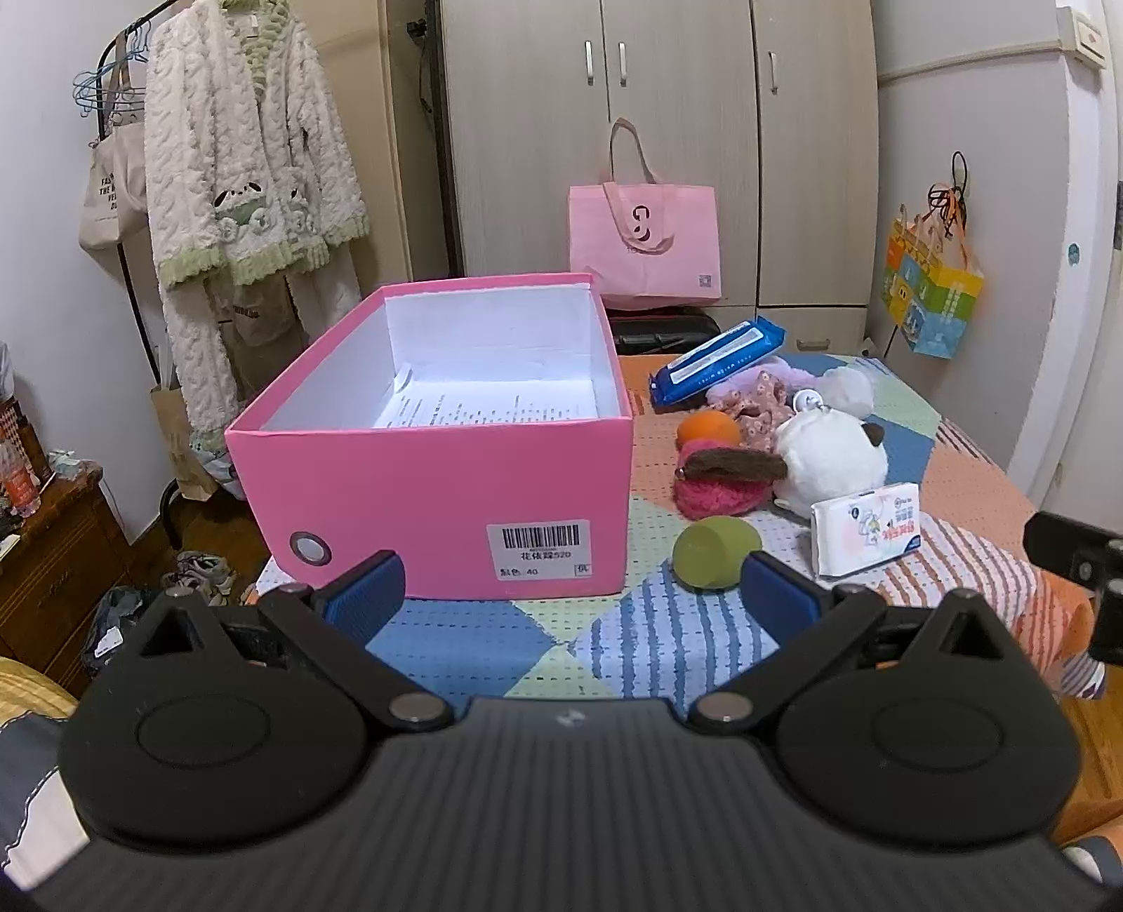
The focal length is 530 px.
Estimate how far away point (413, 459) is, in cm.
22.9
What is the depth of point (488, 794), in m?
0.04
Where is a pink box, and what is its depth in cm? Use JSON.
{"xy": [454, 428], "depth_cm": 22.2}
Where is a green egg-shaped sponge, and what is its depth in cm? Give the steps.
Position in the image: (711, 549)
Edge pixels: (690, 586), (737, 518)
Apparent size = sqrt((737 - 690)**2 + (586 - 518)**2) = 83 px
True size ~ 4.5 cm
Depth = focal length * true size / apparent size = 530 * 4.5 / 83 = 28.7 cm
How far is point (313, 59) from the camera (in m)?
0.87
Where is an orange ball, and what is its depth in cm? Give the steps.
Position in the image: (703, 426)
Edge pixels: (678, 429), (737, 427)
Apparent size = sqrt((737 - 678)**2 + (429 - 427)**2) = 59 px
True size ~ 4.5 cm
Depth = focal length * true size / apparent size = 530 * 4.5 / 59 = 40.4 cm
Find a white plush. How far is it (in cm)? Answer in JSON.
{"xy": [844, 387], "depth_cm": 37.4}
